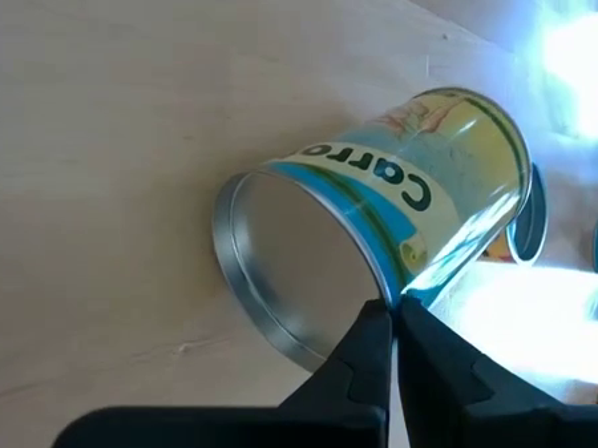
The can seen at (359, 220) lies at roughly 10.3cm from the camera.
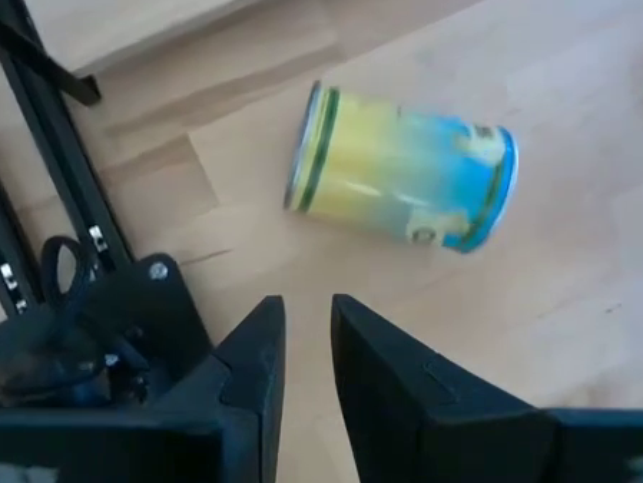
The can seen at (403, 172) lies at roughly 21.2cm from the camera.
